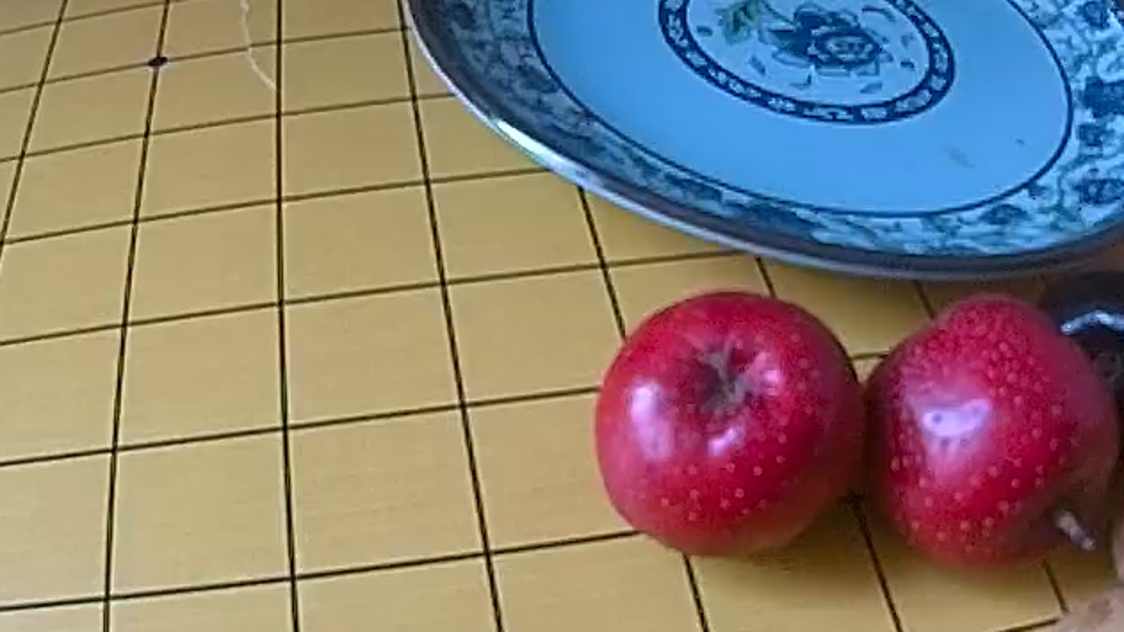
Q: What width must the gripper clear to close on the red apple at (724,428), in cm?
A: It's about 2.9 cm across.
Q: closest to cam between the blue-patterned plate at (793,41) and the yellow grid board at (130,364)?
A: the yellow grid board
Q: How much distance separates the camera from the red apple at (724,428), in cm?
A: About 11.2 cm from the camera.
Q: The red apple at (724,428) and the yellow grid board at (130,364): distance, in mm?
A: I'd say 85 mm.
